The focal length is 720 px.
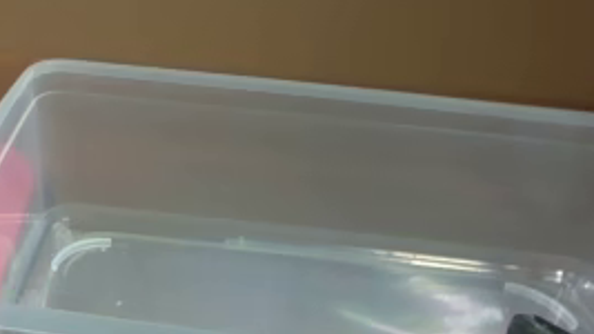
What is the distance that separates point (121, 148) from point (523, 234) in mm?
217

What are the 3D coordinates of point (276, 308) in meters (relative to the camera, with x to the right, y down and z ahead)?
(-0.012, 0.070, 0.376)

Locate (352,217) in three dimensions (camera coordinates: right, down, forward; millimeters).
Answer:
(27, 26, 405)

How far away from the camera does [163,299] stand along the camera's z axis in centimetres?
36.4

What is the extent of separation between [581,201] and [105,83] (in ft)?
0.817

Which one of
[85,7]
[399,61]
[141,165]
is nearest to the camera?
[141,165]

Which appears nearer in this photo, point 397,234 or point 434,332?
point 434,332

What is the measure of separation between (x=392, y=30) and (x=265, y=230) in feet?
0.917

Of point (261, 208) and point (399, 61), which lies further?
point (399, 61)

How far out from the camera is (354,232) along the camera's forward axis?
41.2 centimetres

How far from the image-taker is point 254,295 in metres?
0.380

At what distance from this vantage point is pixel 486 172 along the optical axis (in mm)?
393

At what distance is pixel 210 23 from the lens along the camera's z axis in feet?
1.971

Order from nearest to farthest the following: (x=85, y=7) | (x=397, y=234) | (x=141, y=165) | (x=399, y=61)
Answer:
(x=141, y=165)
(x=397, y=234)
(x=85, y=7)
(x=399, y=61)

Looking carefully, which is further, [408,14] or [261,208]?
[408,14]

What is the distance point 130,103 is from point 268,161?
78 millimetres

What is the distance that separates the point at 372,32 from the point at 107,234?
32.2 cm

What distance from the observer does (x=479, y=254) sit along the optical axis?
42.3 cm

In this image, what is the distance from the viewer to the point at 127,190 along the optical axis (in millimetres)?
386

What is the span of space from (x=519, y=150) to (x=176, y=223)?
0.589ft

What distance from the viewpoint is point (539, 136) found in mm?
383

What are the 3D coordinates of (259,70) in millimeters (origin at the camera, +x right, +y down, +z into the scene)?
(-34, -84, 630)

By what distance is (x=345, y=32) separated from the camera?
62.0 centimetres
